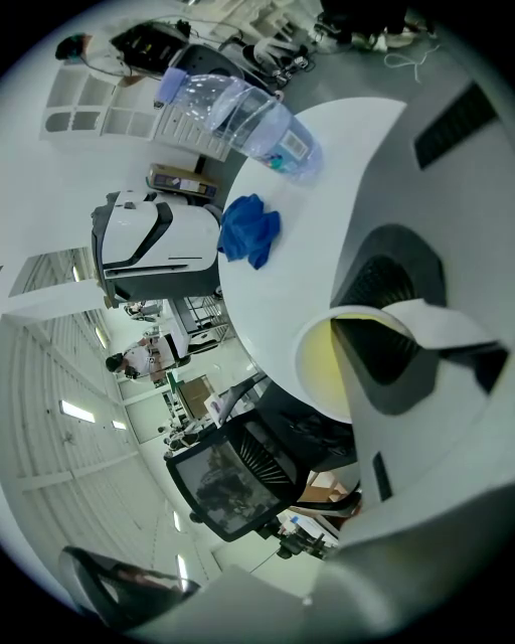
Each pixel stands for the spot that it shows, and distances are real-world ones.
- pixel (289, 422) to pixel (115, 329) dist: 6.078 m
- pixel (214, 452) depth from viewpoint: 0.519 m
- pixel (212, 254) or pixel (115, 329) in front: pixel (212, 254)
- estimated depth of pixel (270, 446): 0.594 m
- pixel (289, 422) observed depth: 0.545 m
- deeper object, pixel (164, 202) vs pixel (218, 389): pixel (218, 389)
